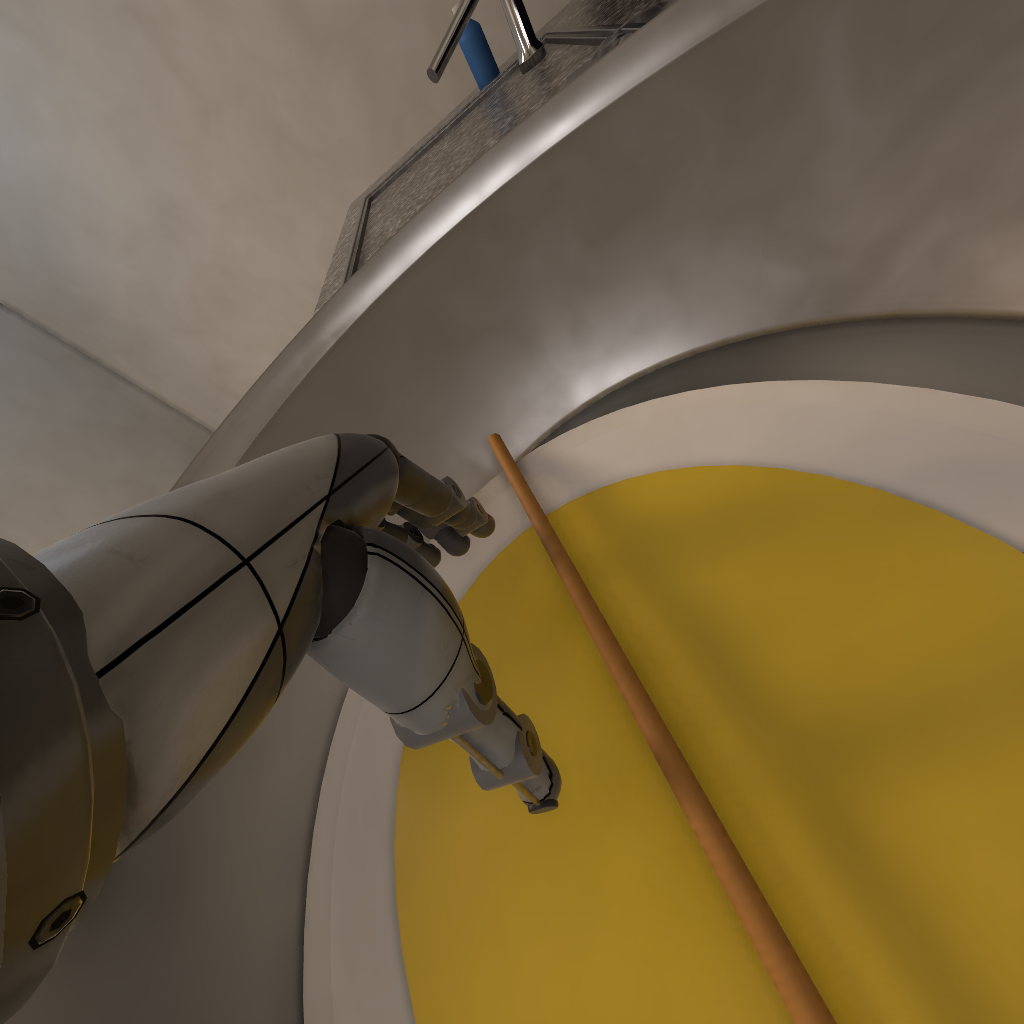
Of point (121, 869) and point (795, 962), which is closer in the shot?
point (795, 962)

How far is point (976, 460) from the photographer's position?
0.163 meters

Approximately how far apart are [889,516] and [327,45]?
298.2 cm

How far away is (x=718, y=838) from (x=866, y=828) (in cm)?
5.2

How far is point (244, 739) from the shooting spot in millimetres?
60

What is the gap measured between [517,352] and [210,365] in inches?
136.99

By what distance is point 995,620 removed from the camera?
14.3cm

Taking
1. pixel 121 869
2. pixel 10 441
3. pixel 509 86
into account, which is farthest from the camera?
pixel 10 441

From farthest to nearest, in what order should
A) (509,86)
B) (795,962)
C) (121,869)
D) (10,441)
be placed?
(10,441)
(509,86)
(121,869)
(795,962)

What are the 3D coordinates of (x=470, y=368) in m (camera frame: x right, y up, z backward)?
(-0.038, 0.130, -0.362)

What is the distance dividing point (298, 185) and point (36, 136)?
1.159 metres

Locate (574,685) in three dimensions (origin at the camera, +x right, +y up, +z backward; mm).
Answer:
(32, -90, -207)

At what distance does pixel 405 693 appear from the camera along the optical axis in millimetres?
91

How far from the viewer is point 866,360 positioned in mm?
253

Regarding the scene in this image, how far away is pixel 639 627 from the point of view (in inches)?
8.07

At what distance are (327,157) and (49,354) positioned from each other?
2157 millimetres

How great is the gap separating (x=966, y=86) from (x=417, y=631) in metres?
0.383

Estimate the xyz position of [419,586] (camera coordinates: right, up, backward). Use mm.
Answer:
(-21, -17, -89)

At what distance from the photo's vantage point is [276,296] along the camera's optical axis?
2638 mm

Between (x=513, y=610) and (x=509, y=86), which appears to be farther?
(x=509, y=86)

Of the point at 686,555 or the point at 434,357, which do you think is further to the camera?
the point at 434,357

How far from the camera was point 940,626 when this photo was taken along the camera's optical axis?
14.9 cm

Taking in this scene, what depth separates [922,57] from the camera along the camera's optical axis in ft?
0.723
